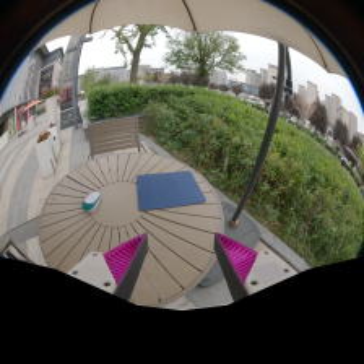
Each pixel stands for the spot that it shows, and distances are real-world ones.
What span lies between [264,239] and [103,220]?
4.648 feet

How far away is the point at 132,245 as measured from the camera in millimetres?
122

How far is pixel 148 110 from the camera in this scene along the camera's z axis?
2.683m

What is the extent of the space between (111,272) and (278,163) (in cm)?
149.4

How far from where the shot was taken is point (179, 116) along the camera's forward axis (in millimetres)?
2498

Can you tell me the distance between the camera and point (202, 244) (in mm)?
392

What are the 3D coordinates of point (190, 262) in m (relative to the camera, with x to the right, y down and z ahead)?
(0.024, 0.221, 0.343)

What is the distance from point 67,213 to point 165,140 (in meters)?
2.252

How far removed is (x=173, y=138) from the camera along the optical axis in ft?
8.144

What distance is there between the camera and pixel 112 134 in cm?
108.5

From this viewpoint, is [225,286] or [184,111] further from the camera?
[184,111]

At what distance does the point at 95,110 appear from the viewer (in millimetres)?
2511

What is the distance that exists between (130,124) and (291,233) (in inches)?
75.57

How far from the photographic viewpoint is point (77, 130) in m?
3.104

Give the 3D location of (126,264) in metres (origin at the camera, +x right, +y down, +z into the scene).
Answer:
(-0.045, 0.066, 0.093)

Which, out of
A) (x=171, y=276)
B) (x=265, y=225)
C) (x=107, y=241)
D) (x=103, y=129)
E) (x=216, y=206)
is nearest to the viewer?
(x=171, y=276)

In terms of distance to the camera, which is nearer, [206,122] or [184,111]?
[206,122]

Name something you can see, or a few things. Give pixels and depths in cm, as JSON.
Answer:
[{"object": "mouse", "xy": [91, 202], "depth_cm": 43.1}, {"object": "round slatted table", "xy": [98, 228], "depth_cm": 38.8}, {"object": "wooden chair", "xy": [114, 134], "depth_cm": 109.3}, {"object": "hedge", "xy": [244, 130], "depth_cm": 168.0}]
